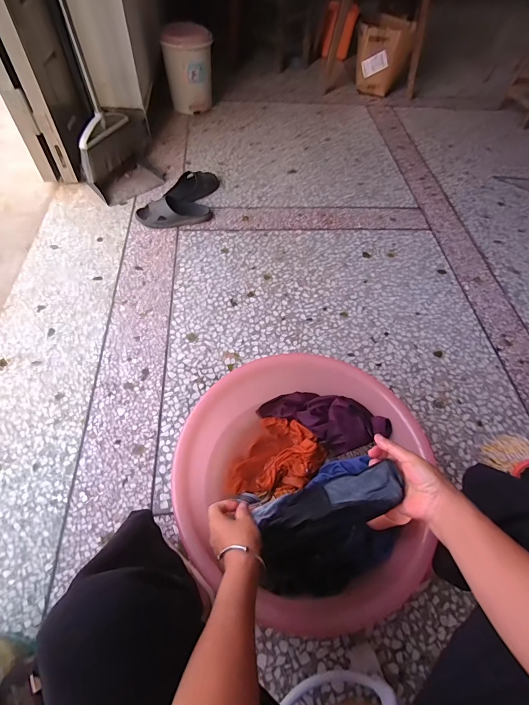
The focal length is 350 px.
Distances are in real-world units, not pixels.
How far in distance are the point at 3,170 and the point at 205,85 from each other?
42.56 inches

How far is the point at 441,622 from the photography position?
693 mm

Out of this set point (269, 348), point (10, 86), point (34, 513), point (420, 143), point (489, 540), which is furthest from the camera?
point (420, 143)

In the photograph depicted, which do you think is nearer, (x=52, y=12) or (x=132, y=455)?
(x=132, y=455)

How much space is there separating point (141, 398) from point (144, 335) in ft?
0.68

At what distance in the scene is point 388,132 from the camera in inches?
75.97

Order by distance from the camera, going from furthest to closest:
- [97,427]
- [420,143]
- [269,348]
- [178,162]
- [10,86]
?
[420,143] > [178,162] > [10,86] > [269,348] > [97,427]

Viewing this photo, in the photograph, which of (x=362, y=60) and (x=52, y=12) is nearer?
(x=52, y=12)

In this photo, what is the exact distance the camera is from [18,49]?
1.10 metres

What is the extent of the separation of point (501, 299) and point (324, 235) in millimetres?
667

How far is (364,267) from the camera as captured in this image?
49.39 inches

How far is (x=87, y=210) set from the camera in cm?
135.1

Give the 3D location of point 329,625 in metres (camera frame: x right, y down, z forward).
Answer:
(0.105, 0.443, 0.560)

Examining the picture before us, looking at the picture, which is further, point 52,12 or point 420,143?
point 420,143

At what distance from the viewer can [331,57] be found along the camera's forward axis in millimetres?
2084

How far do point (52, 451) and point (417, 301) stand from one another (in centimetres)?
116.1

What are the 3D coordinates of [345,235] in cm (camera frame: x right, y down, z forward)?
(31.8, -45.7, 135.4)

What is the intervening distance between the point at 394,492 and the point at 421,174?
1693 mm

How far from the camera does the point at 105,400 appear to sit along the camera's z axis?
35.47 inches

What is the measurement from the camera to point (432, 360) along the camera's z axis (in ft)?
3.42

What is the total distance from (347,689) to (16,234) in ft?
5.29

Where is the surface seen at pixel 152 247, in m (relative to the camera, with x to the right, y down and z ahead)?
(-0.406, -0.381, 1.250)

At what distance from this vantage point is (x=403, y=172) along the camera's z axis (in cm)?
166.6
